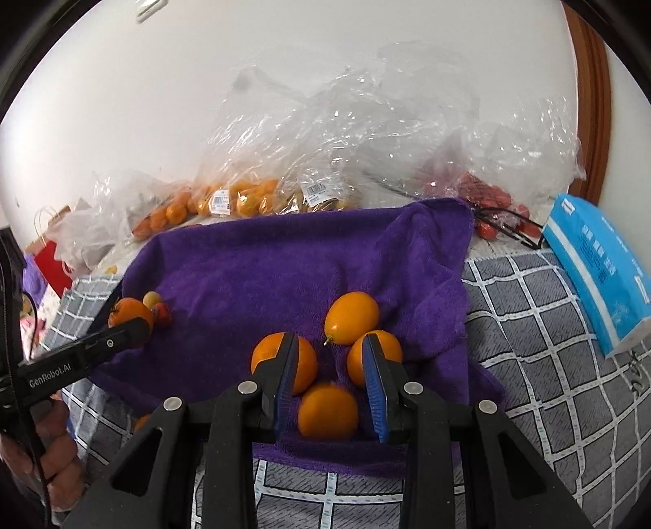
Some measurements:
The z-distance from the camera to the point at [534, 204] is 252 mm.
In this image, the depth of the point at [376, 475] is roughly 99 mm.
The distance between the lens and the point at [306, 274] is 227 mm.
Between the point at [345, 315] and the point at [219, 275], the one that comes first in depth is the point at [345, 315].
